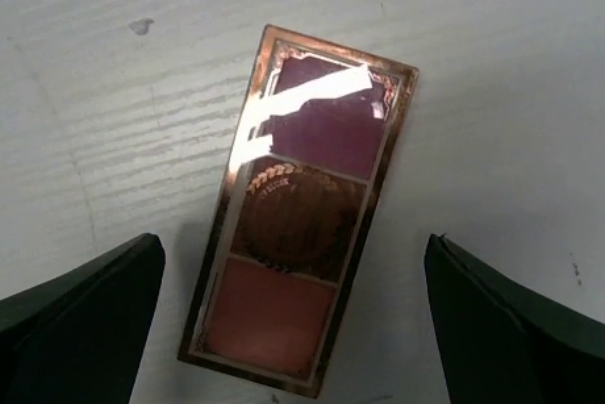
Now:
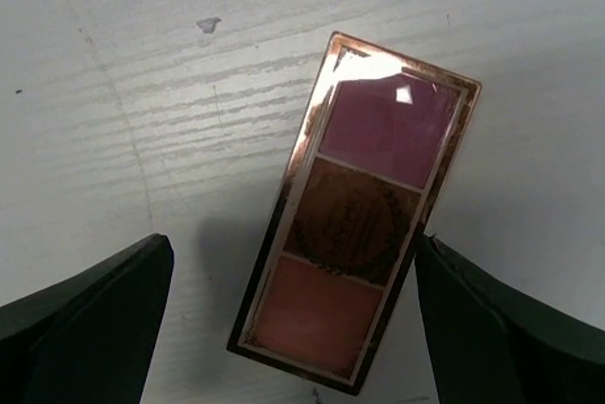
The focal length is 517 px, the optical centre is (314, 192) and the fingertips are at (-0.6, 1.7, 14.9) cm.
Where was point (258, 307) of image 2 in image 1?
[207, 313]
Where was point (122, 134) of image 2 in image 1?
[59, 143]
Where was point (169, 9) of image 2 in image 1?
[99, 13]
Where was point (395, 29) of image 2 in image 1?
[330, 21]
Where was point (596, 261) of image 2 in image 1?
[548, 243]
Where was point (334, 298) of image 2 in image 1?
[285, 297]
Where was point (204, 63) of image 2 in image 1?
[139, 66]
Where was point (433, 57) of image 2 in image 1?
[369, 46]
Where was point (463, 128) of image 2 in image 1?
[404, 115]
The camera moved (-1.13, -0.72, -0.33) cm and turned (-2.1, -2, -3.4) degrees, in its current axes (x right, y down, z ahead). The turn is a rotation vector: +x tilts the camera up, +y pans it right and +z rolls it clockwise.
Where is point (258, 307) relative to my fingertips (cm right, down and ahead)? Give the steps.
In image 1: (207, 313)
Lens distortion: small
Without the rotation = (207, 313) rotated by (2.1, 2, 3.4) degrees = (220, 287)
Shift in x = 220 - 258 = -38 px
Pixels from centre = 220 - 314 = -94 px
Depth = (focal length · move right - pixels from centre · move ahead) / shift = (517 · (-1.13) - (-94) · (-0.33)) / (-38) = (-584.21 - 31.02) / (-38) = -615.23 / (-38) = 16.2 cm
Right of the camera = (x - centre x) · depth / focal length = (258 - 314) · 16.2 / 517 = -1.8 cm
Down from the camera = (y - centre y) · depth / focal length = (307 - 192) · 16.2 / 517 = 3.6 cm
From the fingertips = (right, down, depth) - fingertips = (-1.8, 3.6, 16.2) - (-0.6, 1.7, 14.9) = (-1.2, 1.9, 1.3) cm
Is that point where the fingertips would close? no
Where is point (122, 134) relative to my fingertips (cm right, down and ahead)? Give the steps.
In image 1: (59, 143)
Lens distortion: small
Without the rotation = (59, 143) rotated by (2.1, 2, 3.4) degrees = (84, 110)
Shift in x = 84 - 122 = -38 px
Pixels from centre = 84 - 314 = -230 px
Depth = (focal length · move right - pixels from centre · move ahead) / shift = (517 · (-1.13) - (-230) · (-0.33)) / (-38) = (-584.21 - 75.9) / (-38) = -660.11 / (-38) = 17.4 cm
Right of the camera = (x - centre x) · depth / focal length = (122 - 314) · 17.4 / 517 = -6.5 cm
Down from the camera = (y - centre y) · depth / focal length = (134 - 192) · 17.4 / 517 = -2.0 cm
From the fingertips = (right, down, depth) - fingertips = (-6.5, -2.0, 17.4) - (-0.6, 1.7, 14.9) = (-5.9, -3.7, 2.5) cm
Is that point where the fingertips would close? no
